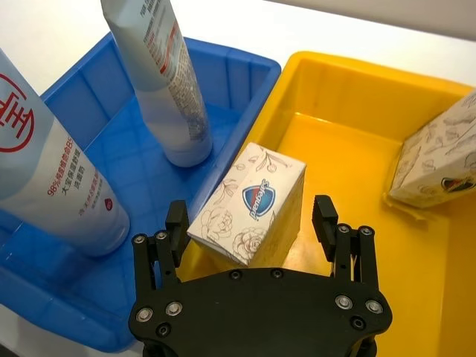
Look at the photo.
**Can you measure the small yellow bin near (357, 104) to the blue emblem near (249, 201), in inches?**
7.3 in.

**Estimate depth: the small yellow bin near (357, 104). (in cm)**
26.4 cm.

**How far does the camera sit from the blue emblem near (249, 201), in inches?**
5.1 in.

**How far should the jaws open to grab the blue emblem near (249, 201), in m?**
0.014 m.

